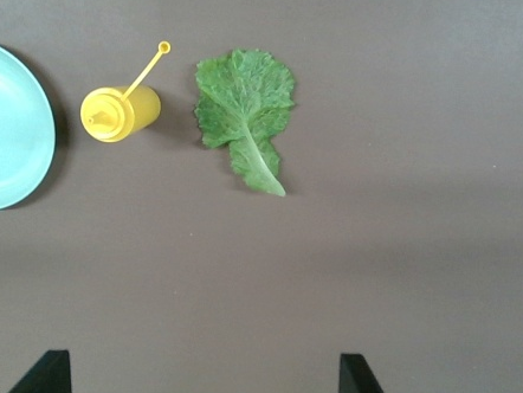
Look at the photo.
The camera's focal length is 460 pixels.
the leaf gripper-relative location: 2.1 centimetres to the right / 12.3 centimetres up / 36.7 centimetres forward
